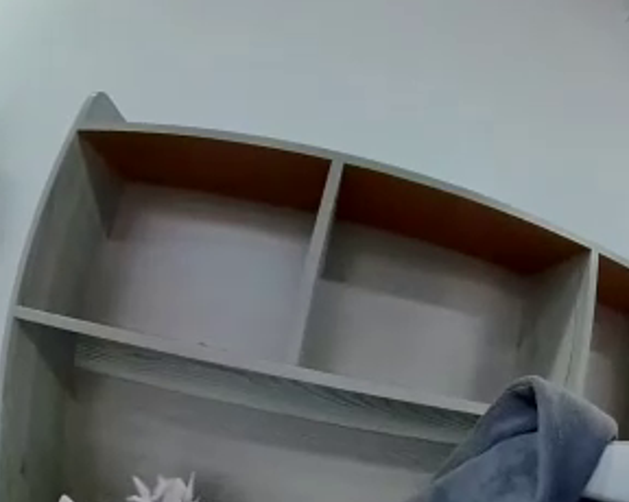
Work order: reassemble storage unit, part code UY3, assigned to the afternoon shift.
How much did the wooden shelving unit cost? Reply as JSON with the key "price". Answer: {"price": "can't tell from the photo"}
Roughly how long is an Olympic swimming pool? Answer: 50 metres
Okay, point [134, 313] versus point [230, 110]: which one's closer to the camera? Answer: Point [134, 313]
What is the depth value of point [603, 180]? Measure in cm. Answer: Approximately 50.6 cm
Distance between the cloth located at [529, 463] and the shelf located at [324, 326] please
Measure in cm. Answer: Approximately 32.8 cm
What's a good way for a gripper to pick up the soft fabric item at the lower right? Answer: Pinch a raised fold and lift slowly.
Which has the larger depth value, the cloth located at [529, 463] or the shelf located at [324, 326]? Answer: The shelf
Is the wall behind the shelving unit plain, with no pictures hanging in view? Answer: Yes, it's plain.
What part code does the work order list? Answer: UY3
